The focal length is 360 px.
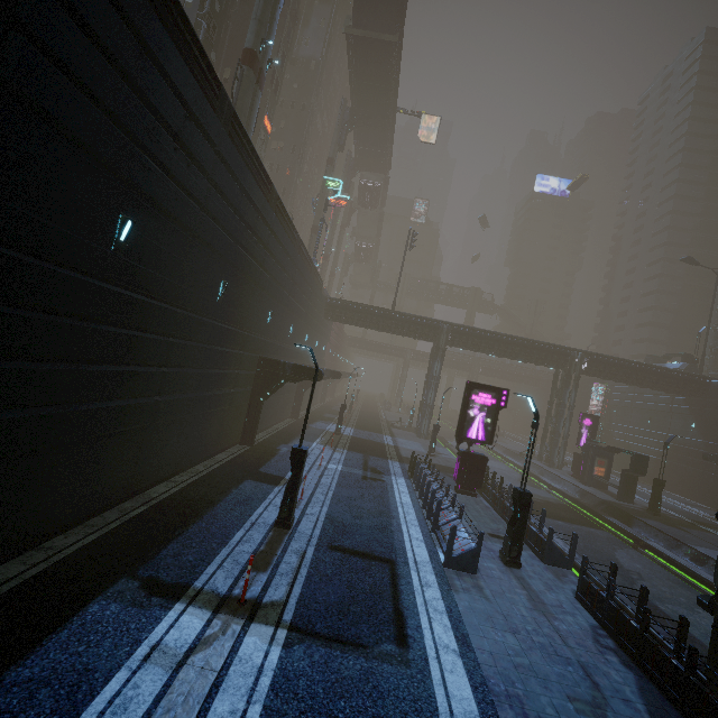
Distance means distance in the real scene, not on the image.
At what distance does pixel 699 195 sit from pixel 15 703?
96.5 m

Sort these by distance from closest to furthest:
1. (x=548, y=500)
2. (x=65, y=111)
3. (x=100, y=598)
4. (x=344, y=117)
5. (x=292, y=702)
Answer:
(x=292, y=702) → (x=65, y=111) → (x=100, y=598) → (x=548, y=500) → (x=344, y=117)

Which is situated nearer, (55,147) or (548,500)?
(55,147)

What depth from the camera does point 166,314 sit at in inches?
414

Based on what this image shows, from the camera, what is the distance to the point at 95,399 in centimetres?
858

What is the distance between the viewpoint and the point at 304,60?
48.9 metres

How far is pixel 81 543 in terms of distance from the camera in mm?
8234

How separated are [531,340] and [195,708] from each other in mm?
37452

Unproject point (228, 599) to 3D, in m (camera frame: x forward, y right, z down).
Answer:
(7.43, -2.70, 4.98)

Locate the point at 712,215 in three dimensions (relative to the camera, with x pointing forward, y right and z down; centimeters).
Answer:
(6581, 6489, -2622)

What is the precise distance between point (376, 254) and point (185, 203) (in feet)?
227

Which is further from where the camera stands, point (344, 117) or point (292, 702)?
point (344, 117)

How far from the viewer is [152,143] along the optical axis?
8.51 m

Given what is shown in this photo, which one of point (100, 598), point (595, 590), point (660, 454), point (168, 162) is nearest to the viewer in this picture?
point (100, 598)

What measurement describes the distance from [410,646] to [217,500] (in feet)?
24.8

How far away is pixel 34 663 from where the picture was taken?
5266 mm

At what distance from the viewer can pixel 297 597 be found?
801 cm

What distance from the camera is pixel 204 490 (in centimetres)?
1258

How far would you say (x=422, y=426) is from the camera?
1447 inches

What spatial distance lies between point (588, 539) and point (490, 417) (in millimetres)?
8752

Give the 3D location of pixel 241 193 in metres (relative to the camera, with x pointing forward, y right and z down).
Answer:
(13.56, -4.43, -6.25)

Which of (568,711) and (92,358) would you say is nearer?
(568,711)

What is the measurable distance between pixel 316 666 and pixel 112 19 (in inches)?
492
